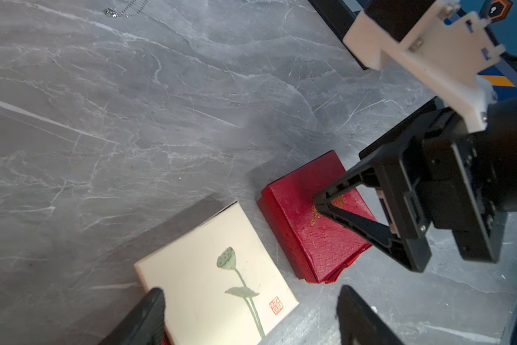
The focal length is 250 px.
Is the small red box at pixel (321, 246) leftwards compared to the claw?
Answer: No.
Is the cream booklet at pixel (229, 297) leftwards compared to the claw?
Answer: Yes.
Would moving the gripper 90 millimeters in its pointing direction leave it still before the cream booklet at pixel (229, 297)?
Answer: No.
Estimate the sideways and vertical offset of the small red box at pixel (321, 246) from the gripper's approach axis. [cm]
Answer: Shift 5.9 centimeters right and 7.4 centimeters down.
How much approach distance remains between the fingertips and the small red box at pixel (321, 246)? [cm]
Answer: Looks like 9.8 centimeters.
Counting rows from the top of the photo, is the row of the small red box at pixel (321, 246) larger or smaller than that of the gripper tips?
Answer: The row number is smaller for the small red box at pixel (321, 246).
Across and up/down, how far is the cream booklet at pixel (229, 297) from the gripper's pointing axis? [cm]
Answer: It's 1.7 centimeters left and 7.4 centimeters down in the gripper's frame.
